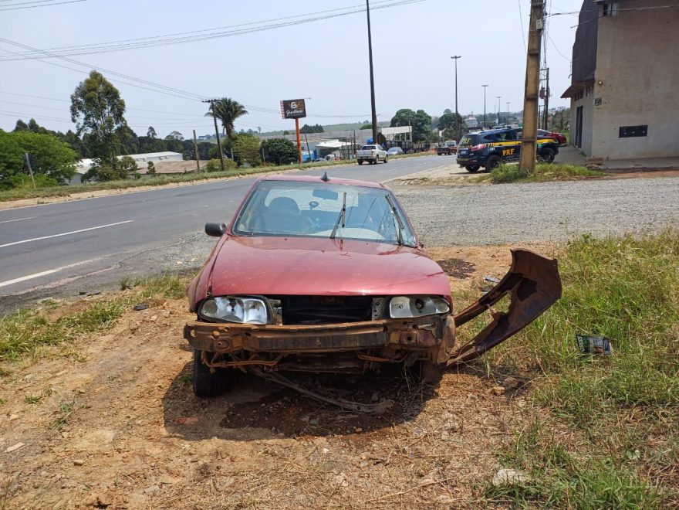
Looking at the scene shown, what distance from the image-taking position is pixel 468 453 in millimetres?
2660

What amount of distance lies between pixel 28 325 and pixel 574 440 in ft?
15.4

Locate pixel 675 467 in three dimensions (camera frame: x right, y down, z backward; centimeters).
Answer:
(167, 106, -239)

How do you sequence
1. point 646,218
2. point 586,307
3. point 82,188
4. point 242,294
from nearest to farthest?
point 242,294 → point 586,307 → point 646,218 → point 82,188

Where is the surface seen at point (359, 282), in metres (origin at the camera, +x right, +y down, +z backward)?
(0.12, 0.16, -2.86)

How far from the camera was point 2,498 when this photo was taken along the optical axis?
7.52 feet

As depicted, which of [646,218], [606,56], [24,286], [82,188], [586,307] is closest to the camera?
[586,307]

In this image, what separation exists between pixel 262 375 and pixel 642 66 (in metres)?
21.7

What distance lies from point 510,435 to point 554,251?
4146 millimetres

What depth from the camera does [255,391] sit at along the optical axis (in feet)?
11.1

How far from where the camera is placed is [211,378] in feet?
10.4

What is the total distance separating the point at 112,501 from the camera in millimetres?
2305

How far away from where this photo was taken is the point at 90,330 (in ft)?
15.2

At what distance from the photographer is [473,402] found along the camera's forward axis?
321cm

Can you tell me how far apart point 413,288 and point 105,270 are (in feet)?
19.5

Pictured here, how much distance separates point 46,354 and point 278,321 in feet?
8.25

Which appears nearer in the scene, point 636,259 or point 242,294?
point 242,294

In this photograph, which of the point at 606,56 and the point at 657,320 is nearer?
the point at 657,320

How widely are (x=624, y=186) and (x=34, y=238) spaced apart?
14843mm

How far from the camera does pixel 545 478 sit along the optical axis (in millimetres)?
2336

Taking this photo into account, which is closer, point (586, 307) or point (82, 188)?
point (586, 307)

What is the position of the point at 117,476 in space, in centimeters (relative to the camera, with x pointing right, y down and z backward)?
(-115, 115, -249)

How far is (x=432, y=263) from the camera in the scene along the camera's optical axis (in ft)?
11.4
